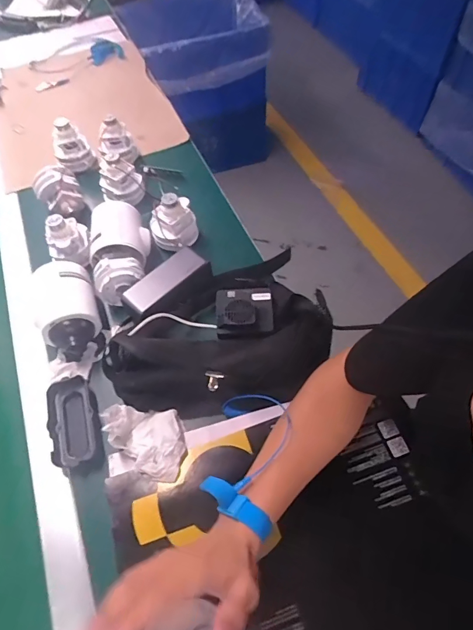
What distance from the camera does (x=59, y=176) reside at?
0.670 metres

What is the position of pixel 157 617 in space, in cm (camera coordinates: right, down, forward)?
(-5.7, 21.7, 28.7)

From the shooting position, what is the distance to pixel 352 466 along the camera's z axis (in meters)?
0.454

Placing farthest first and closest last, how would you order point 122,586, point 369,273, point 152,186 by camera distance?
point 369,273
point 152,186
point 122,586

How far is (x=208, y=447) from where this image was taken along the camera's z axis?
0.480 metres

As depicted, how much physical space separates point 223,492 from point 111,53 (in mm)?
1121

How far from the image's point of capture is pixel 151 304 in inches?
21.14

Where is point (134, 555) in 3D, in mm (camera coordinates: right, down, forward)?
(-109, 255, 424)

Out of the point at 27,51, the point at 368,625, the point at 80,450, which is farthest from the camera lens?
the point at 27,51

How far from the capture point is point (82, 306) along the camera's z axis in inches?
22.66

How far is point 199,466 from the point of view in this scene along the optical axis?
0.470 m

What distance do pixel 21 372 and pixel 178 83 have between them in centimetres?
144.2

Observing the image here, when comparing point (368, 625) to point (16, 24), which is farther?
point (16, 24)

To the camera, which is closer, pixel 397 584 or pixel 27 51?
pixel 397 584

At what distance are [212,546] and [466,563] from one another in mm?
254

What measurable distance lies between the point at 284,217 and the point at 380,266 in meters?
0.484

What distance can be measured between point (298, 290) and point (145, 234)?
1.029m

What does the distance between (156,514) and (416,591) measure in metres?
0.277

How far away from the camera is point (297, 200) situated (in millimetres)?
1893

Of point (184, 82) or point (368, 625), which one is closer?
point (368, 625)

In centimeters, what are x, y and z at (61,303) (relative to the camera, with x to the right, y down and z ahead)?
(-25.0, -1.7, 57.4)

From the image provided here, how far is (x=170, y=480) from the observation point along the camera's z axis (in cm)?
46.2

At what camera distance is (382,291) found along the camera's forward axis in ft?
5.127
